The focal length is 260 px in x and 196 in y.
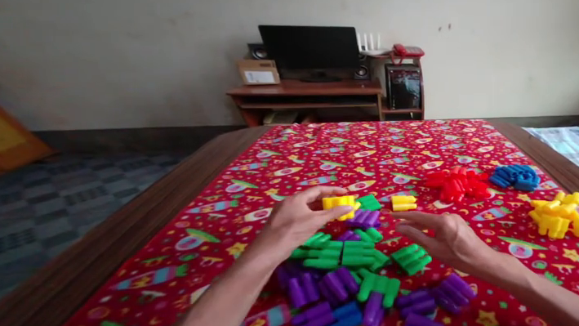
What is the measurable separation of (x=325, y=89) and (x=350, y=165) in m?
1.239

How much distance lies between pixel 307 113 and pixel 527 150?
1.609 meters

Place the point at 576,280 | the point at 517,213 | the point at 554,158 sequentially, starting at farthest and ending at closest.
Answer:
the point at 554,158 → the point at 517,213 → the point at 576,280

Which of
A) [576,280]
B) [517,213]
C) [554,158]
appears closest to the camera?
[576,280]

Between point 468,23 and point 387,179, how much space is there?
5.643 feet

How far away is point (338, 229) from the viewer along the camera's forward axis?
41.6 cm

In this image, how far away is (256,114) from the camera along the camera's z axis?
6.084ft

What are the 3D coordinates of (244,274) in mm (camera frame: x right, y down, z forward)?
(-36, 135, 284)

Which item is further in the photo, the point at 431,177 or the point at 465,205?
the point at 431,177

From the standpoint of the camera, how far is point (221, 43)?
1.769m

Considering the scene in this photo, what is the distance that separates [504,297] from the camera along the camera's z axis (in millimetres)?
234

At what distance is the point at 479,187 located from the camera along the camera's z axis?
1.245 feet

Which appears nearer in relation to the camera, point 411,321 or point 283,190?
point 411,321

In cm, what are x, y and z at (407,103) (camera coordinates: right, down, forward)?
(99.3, -74.7, 221.5)

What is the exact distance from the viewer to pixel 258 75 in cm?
162.4

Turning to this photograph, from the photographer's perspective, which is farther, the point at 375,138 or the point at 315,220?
the point at 375,138

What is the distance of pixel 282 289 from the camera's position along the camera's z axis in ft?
1.139

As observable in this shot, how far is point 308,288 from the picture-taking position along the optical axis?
325 mm

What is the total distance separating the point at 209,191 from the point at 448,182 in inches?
17.70

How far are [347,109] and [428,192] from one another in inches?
61.97

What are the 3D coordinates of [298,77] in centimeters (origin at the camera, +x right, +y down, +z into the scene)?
(5.4, -73.0, 182.0)

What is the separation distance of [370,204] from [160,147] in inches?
93.43

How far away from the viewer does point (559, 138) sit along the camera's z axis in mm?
892
